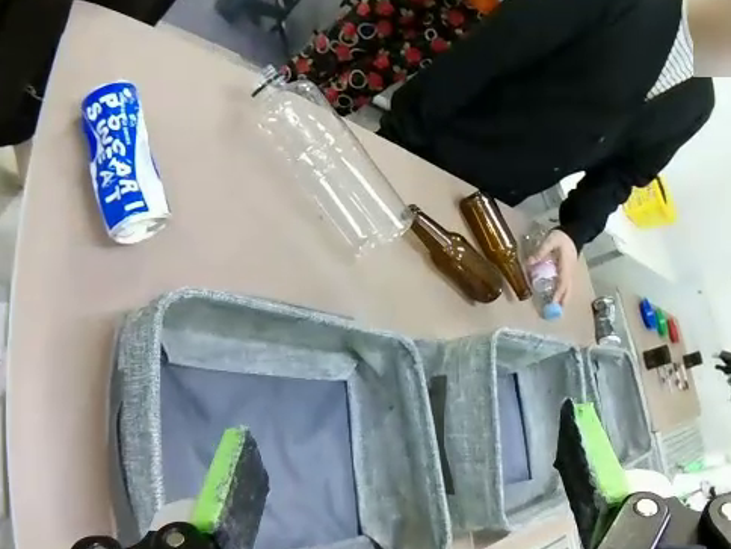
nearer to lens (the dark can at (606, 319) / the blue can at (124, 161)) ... blue can
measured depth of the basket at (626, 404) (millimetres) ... 1028
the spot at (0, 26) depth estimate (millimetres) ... 498
